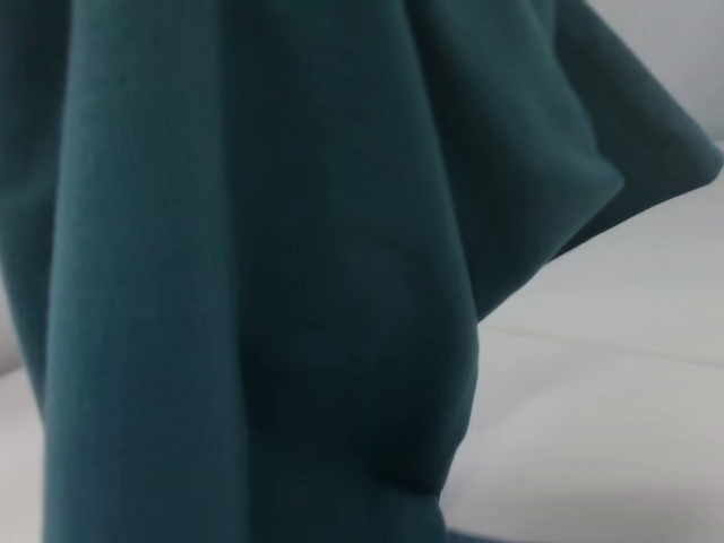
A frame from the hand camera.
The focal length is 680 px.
From the camera's point of view, is the surface at (514, 505) or the surface at (25, 517) farther away?
1: the surface at (25, 517)
2: the surface at (514, 505)
1
Estimate the depth separation of the surface at (24, 404) relative to the surface at (558, 421).
1: 5 cm
2: 13 cm
3: 8 cm
4: 20 cm
4
Identify whichever of the surface at (548, 385) and the surface at (683, 234) lies farther from the camera.
1: the surface at (683, 234)
2: the surface at (548, 385)
1
